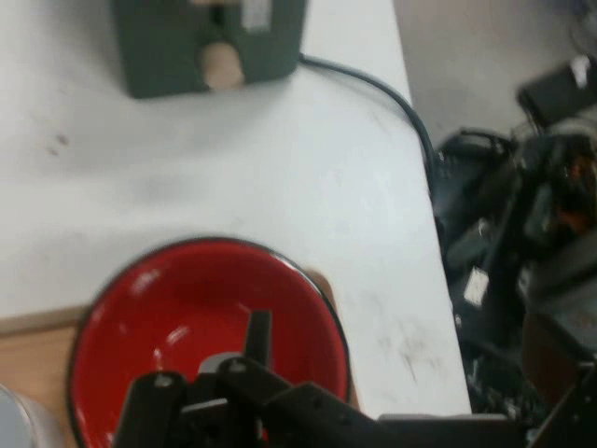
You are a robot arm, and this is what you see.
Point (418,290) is zero inches above the tabletop.
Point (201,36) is three inches above the tabletop.
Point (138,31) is three inches above the tabletop.
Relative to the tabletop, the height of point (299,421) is eleven inches.
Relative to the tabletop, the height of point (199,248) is three inches.
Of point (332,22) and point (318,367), point (332,22) is lower.
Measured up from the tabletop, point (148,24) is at four inches.
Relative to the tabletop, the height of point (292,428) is eleven inches.
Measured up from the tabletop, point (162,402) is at eleven inches.
